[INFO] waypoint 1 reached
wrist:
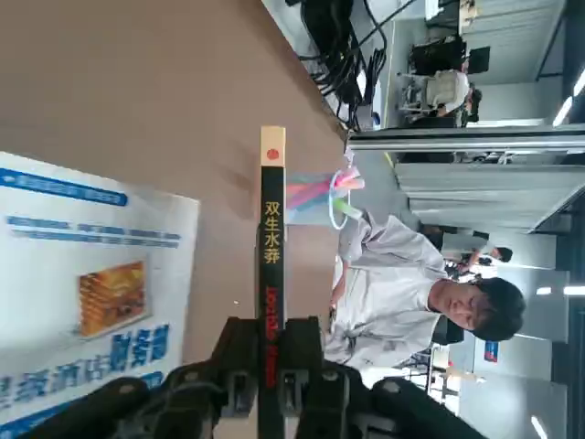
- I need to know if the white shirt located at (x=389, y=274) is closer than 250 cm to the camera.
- Yes
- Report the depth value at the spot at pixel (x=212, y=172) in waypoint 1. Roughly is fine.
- 41 cm
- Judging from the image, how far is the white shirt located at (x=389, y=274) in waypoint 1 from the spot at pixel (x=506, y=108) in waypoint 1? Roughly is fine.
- 557 cm
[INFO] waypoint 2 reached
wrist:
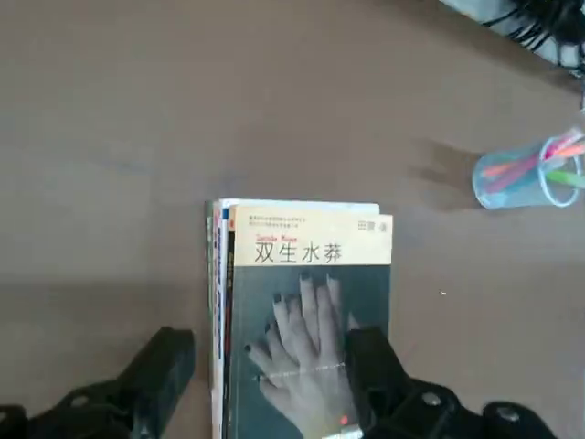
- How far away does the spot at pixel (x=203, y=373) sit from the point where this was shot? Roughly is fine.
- 33 cm
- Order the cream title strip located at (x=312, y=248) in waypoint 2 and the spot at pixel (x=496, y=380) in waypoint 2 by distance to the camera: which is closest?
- The cream title strip located at (x=312, y=248) in waypoint 2
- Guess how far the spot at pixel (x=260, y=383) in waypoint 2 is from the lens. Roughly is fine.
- 30 cm
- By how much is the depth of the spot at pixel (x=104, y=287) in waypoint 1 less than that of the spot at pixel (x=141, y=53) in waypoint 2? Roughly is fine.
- 7 cm
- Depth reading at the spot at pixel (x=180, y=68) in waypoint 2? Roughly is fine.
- 33 cm
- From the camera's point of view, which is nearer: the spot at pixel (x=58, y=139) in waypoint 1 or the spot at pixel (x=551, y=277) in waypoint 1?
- The spot at pixel (x=58, y=139) in waypoint 1
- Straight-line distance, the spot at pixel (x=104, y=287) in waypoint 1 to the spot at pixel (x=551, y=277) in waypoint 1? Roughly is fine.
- 704 cm
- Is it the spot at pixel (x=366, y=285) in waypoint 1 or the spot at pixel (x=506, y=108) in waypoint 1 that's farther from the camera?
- The spot at pixel (x=506, y=108) in waypoint 1
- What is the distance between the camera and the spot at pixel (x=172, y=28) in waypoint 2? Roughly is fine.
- 33 cm
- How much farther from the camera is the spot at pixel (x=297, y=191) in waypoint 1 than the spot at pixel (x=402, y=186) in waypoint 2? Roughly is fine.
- 8 cm
